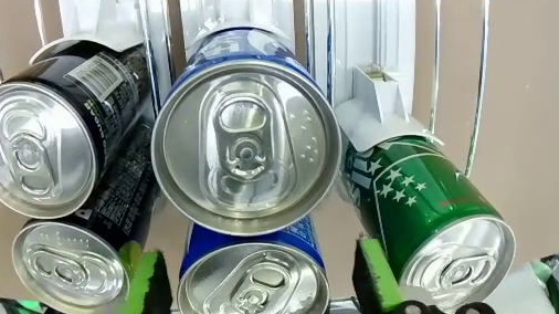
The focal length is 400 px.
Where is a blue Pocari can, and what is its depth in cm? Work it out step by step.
Position in the image: (251, 292)
Edges: (179, 289), (326, 279)
Size in the image = sqrt((326 - 179)**2 + (289 - 279)**2) = 147 px
True size ~ 4.9 cm
Depth = focal length * true size / size in the image = 400 * 4.9 / 147 = 13.3 cm
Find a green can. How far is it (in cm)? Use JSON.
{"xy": [445, 239], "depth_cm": 11.8}
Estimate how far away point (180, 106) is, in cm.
10.2
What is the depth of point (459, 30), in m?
0.224
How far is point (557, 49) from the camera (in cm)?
22.4
